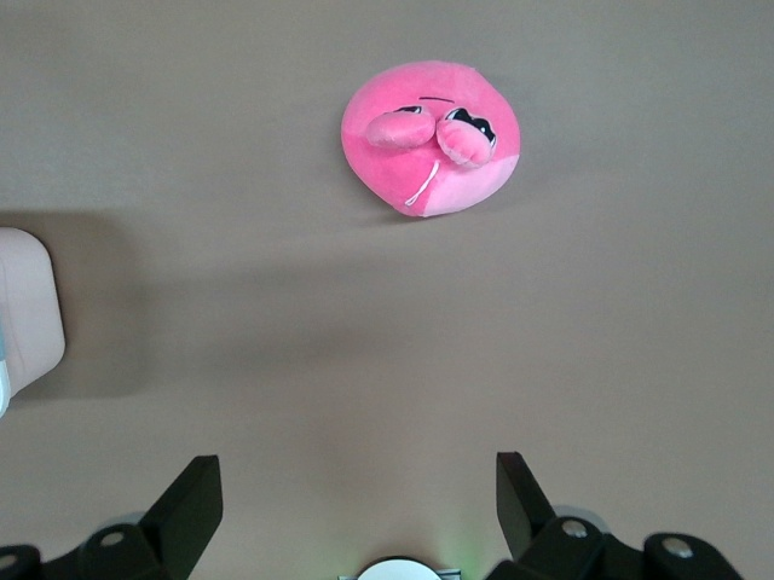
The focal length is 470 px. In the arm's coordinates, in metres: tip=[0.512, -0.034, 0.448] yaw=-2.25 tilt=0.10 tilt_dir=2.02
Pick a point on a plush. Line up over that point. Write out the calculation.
Plush: at (431, 139)
Going straight down, the gripper lands at: (392, 267)
Error right in the picture: about 0.041 m
Error up in the picture: about 0.140 m
Picture right, in the arm's axes = (cos(yaw), sin(yaw)) = (cos(-2.25), sin(-2.25)) = (-0.628, -0.778)
Picture up, in the arm's axes = (-sin(yaw), cos(yaw)) = (0.778, -0.628)
Move = error right * picture right + error up * picture up = 0.041 * (-0.628, -0.778) + 0.140 * (0.778, -0.628) = (0.083, -0.120) m
Goal = tip + move = (0.512, -0.034) + (0.083, -0.120) = (0.595, -0.154) m
Length of the move = sqrt(0.083^2 + (-0.120)^2) = 0.146 m
Lined up before the move (within 0.02 m)? 0.146 >= 0.02, so no
